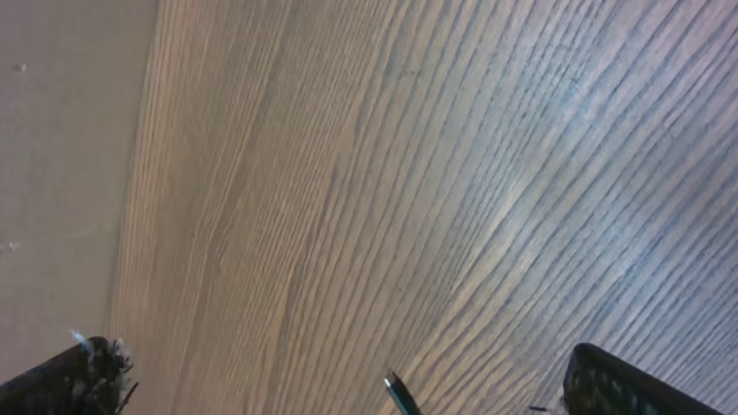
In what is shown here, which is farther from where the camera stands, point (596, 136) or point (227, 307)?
point (227, 307)

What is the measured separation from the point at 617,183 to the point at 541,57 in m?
0.078

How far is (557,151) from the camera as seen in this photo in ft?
0.823

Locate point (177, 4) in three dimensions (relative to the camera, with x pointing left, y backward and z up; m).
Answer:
(0.178, -0.405, 0.189)

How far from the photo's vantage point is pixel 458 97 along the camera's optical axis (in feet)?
0.907

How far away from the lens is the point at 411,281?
31.7 centimetres

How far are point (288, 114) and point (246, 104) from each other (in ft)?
0.160

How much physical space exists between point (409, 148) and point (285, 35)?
5.44 inches

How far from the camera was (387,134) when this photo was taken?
1.010 feet

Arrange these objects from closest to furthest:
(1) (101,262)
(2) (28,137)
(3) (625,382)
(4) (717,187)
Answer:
(3) (625,382) < (4) (717,187) < (2) (28,137) < (1) (101,262)

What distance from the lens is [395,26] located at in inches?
11.46

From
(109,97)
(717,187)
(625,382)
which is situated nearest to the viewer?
(625,382)

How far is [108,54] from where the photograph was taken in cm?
41.5

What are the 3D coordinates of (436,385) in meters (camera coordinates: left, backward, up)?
(-0.047, -0.320, -0.125)

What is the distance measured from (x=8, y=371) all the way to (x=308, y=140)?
0.492 metres

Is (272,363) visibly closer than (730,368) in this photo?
No

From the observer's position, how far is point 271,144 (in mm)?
369

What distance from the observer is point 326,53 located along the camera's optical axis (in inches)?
12.76

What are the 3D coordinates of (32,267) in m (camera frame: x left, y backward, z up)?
(0.369, -0.473, -0.066)

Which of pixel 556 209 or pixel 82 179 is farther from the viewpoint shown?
pixel 82 179

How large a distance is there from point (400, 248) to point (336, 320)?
0.090 m

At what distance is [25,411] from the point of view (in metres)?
0.063
